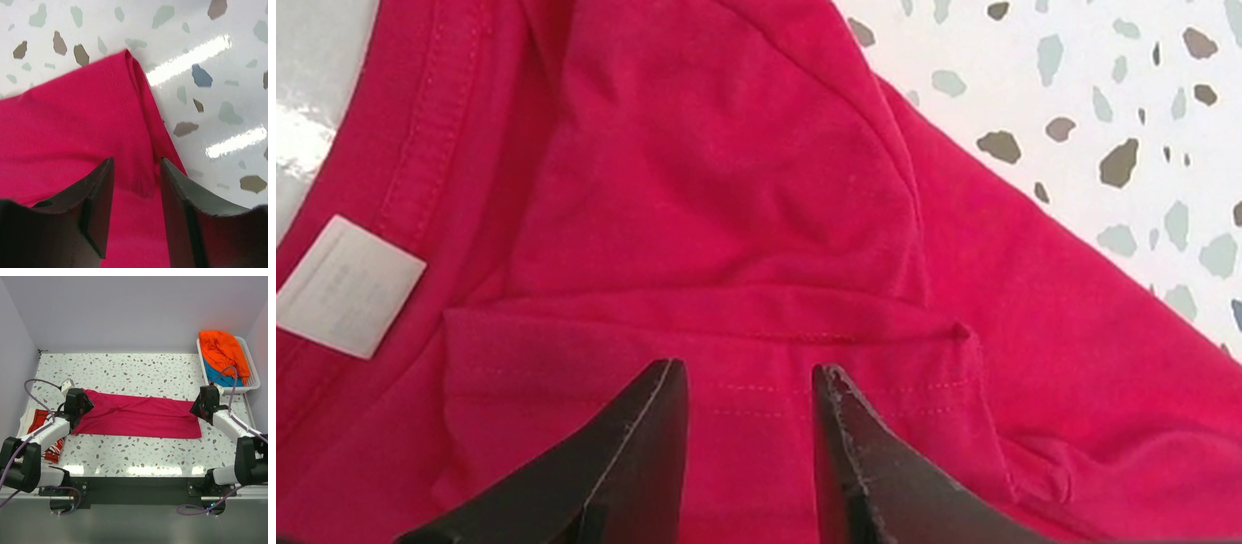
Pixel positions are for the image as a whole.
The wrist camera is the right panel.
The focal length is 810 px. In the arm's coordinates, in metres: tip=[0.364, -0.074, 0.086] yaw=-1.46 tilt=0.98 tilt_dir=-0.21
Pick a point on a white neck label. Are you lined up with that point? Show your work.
White neck label: pixel (345, 288)
Going straight down, the gripper lands at: (633, 357)
Offset right in the picture ≈ -0.068 m
Offset up in the picture ≈ 0.018 m
Picture right, in the arm's axes = (cos(yaw), sin(yaw)) = (cos(-1.46), sin(-1.46)) = (0.111, -0.994)
Picture up, in the arm's axes = (-sin(yaw), cos(yaw)) = (0.994, 0.111)
Move = offset right · picture right + offset up · picture up = -0.068 · (0.111, -0.994) + 0.018 · (0.994, 0.111) = (0.010, 0.070) m
Target = tip + move = (0.364, -0.074) + (0.010, 0.070) = (0.374, -0.004) m
Distance to move = √(0.010² + 0.070²) = 0.071 m
Lined up (within 0.02 m)? 0.071 ≥ 0.02, so no
